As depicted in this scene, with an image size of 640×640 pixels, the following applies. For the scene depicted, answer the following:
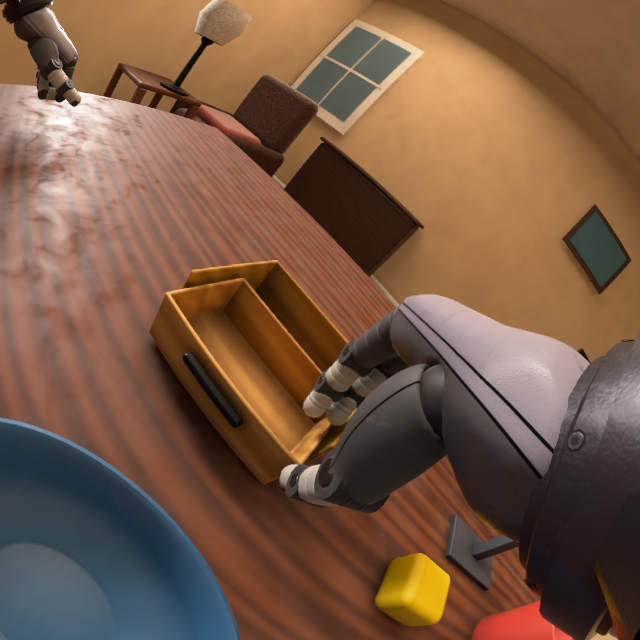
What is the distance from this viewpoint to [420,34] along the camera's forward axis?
7.288 ft

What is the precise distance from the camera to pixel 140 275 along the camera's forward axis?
210 millimetres

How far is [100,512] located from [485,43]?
14.024ft

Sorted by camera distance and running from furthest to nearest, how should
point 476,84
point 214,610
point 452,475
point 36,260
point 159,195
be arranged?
point 476,84
point 452,475
point 159,195
point 36,260
point 214,610

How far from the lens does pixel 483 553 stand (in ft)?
0.696

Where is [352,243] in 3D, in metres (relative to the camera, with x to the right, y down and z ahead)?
(0.325, -0.764, 2.869)

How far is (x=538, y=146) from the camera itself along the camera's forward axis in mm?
2108

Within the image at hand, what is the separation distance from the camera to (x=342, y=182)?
275.7 cm

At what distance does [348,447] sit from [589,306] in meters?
3.606

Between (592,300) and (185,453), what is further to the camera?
(592,300)

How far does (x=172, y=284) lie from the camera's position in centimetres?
23.0

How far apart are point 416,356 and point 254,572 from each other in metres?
0.150

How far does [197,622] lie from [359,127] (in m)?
3.736

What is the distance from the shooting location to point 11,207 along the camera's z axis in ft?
0.449

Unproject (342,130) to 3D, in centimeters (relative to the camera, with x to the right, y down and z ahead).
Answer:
(26.1, -220.1, 293.5)

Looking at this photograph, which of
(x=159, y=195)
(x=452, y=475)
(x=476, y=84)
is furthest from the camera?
(x=476, y=84)

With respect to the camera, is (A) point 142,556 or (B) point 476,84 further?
(B) point 476,84

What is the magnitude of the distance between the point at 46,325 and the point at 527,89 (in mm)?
3946

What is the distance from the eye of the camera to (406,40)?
7.618ft

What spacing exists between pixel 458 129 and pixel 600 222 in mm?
1817

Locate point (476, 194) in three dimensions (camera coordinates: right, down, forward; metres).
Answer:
(1.623, -1.302, 2.574)

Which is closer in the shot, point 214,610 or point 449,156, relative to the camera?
point 214,610

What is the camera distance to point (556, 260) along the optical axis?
233.3 cm
